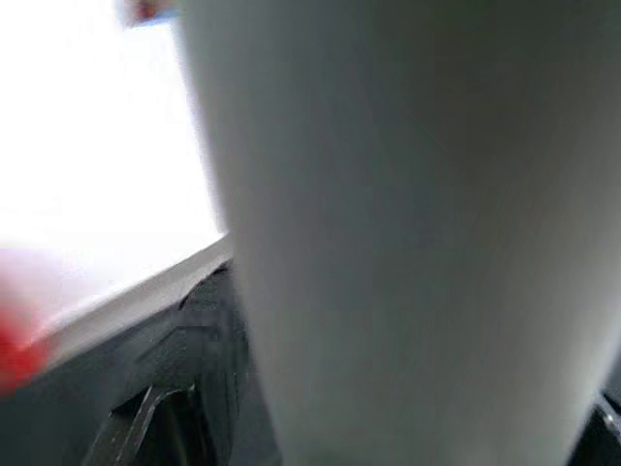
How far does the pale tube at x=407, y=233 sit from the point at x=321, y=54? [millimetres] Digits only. 21
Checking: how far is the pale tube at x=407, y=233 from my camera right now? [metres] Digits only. 0.043
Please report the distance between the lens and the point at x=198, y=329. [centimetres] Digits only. 6.9
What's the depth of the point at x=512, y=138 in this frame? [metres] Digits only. 0.039
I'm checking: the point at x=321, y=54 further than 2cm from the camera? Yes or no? yes
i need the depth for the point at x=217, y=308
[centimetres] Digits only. 6.9
